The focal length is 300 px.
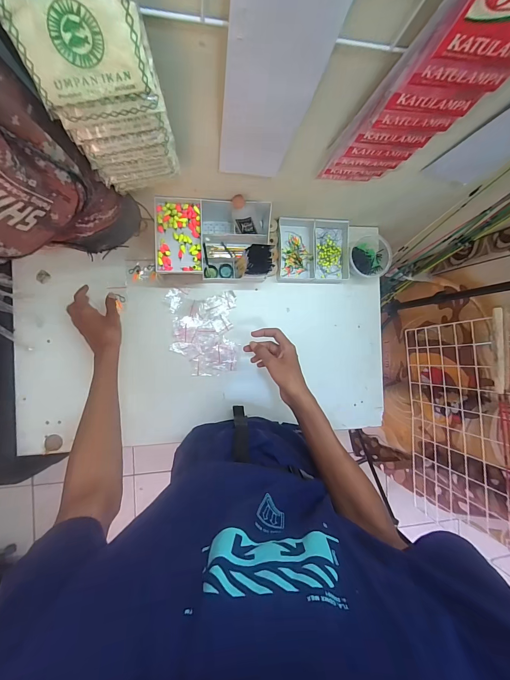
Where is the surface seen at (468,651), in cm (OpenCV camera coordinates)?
(14.2, 20.7, 20.0)

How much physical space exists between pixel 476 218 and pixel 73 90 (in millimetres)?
624

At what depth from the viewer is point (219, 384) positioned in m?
0.684

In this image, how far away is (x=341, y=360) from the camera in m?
0.735

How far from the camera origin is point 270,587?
8.83 inches

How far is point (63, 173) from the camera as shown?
32.1cm

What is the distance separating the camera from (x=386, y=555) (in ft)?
0.967

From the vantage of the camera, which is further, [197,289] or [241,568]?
[197,289]

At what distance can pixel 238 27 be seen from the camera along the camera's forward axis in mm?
254

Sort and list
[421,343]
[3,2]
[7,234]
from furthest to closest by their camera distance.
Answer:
[421,343] → [7,234] → [3,2]

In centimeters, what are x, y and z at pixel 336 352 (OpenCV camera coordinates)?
(19.8, 3.0, 73.4)

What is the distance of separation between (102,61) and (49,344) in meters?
0.549

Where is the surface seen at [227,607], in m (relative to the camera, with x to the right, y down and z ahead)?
(-0.019, 0.188, 0.212)

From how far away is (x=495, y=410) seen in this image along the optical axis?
77.8 cm

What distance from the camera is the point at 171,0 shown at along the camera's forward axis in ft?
0.811

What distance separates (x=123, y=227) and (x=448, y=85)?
1.583 feet

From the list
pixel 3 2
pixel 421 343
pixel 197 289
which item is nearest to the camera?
pixel 3 2

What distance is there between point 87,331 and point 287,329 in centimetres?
42.2

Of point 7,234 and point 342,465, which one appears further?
point 342,465

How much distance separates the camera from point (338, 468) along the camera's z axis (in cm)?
45.1

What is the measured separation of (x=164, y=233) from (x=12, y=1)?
379 millimetres

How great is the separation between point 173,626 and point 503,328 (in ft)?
2.608

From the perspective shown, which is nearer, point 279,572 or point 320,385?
point 279,572
